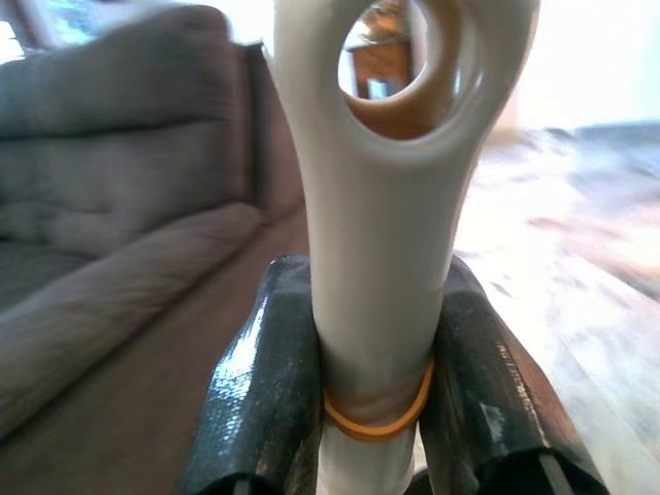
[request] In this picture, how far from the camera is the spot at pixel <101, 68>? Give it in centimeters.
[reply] 86.8 cm
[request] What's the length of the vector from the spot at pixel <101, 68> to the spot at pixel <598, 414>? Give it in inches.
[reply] 50.2 in
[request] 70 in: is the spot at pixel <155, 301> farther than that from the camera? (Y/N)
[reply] N
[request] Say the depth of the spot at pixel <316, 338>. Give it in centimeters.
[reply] 6.4 cm
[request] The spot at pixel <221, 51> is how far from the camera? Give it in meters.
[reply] 0.824 m
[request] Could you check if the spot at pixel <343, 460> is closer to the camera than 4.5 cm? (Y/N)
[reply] N
